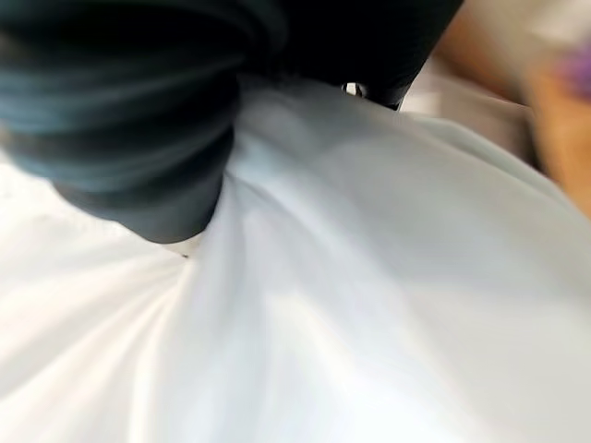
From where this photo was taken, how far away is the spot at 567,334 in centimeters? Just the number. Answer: 9.8
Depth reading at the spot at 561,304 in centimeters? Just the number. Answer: 10.1
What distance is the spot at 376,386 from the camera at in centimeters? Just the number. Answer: 10.1
